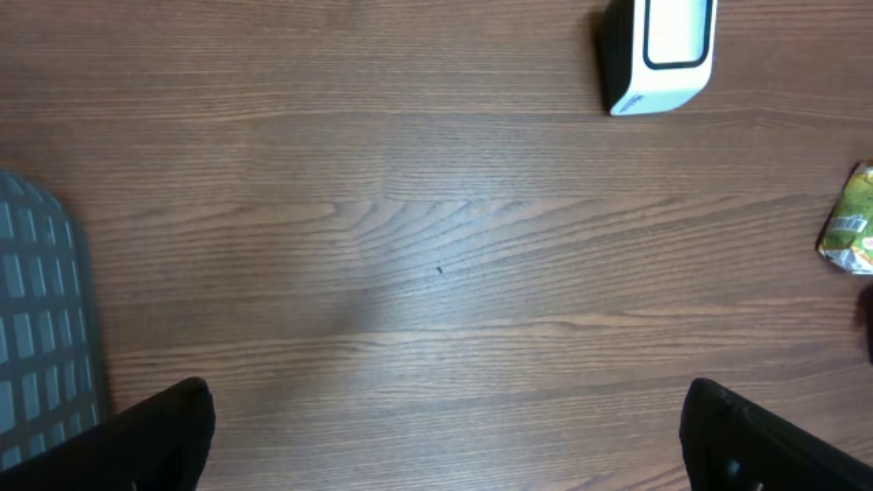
The along-axis distance from the fingertips to the grey gridded plastic basket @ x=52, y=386 works out to 14.3 centimetres.
The side-to-side move that centers the gripper on the grey gridded plastic basket is 24.9 centimetres to the left.
